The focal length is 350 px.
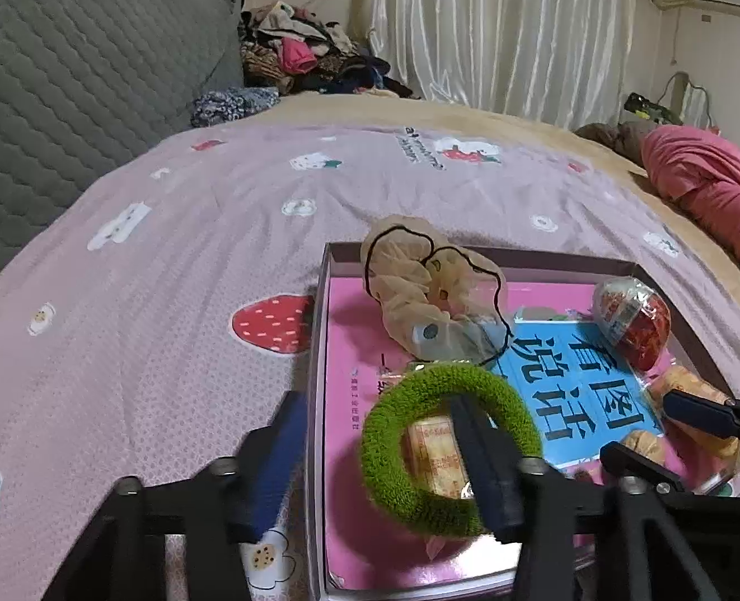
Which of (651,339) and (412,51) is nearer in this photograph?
(651,339)

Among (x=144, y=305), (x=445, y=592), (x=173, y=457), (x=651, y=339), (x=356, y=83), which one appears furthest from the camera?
(x=356, y=83)

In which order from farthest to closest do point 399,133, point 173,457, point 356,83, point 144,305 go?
point 356,83, point 399,133, point 144,305, point 173,457

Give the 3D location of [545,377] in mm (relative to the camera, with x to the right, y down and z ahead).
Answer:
(112, 49, 198)

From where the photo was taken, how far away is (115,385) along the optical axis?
16.5cm

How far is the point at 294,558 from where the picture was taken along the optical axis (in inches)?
4.54

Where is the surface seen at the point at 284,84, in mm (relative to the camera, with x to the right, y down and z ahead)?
(-372, -917, 1234)

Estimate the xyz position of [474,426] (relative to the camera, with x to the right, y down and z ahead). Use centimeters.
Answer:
(3.0, 3.6, 9.2)

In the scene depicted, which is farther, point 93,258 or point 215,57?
point 215,57

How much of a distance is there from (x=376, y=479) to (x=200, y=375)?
0.126m

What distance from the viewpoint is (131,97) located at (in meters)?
0.544

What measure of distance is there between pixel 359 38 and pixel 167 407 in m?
2.433

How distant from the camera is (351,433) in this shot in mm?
167

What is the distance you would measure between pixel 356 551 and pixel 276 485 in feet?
0.244

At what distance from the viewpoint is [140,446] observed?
0.140 meters

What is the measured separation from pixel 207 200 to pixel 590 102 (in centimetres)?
301.4

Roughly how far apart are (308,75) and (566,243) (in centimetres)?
145.2

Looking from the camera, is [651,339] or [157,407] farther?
[651,339]

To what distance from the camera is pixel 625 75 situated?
184.8 cm

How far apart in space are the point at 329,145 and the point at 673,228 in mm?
659

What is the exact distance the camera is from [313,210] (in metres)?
0.333

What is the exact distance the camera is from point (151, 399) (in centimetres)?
16.3

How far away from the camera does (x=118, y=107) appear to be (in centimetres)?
50.7
